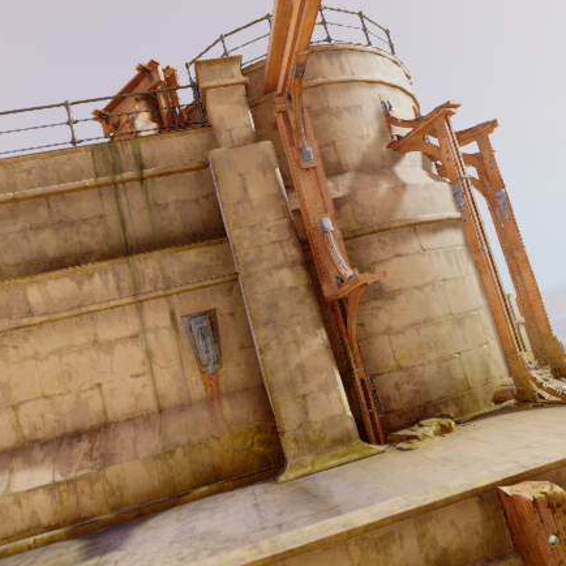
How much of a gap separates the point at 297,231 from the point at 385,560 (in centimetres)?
486

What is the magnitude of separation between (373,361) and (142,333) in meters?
3.70

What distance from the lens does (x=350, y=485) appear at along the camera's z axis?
4.80m

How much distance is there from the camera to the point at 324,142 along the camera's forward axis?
7.74 metres

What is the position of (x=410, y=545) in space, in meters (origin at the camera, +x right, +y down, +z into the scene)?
(1.18, 2.45, 3.78)

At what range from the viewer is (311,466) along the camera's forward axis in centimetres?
570

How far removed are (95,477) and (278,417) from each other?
8.78 ft

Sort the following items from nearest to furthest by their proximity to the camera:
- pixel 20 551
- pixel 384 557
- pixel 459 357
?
pixel 384 557 → pixel 20 551 → pixel 459 357

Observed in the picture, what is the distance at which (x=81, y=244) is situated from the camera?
6.86 meters

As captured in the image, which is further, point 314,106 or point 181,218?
point 314,106

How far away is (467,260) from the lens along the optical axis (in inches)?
303

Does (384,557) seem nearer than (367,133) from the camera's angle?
Yes

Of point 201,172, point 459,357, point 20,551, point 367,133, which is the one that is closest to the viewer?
point 20,551

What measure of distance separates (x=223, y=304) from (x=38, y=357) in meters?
2.92

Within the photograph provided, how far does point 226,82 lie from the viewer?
7501 millimetres

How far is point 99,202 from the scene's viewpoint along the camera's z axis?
7042mm

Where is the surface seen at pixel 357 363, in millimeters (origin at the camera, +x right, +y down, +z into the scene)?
(1156, 1247, 6402)

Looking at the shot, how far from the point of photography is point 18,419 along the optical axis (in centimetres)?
602

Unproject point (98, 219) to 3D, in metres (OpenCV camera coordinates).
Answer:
(-3.08, -1.04, 6.98)

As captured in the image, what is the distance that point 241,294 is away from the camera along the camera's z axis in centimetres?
687

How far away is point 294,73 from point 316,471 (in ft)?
18.5

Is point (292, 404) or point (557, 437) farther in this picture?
point (292, 404)

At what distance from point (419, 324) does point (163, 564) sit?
4945 mm
